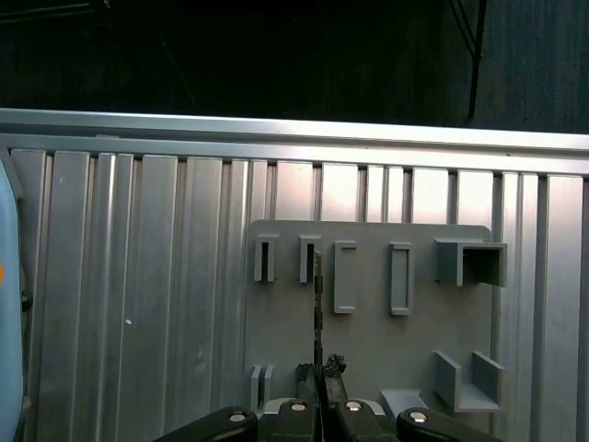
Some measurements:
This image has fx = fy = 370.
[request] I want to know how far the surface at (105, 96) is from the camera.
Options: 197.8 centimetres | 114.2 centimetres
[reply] 114.2 centimetres
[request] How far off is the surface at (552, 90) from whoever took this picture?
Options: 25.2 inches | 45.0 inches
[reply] 45.0 inches
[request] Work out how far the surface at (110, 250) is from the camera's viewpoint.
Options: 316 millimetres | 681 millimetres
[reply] 316 millimetres
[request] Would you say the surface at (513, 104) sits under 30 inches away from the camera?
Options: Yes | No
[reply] No
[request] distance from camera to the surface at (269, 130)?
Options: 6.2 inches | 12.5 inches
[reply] 12.5 inches
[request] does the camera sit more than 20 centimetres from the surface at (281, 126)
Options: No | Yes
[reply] Yes
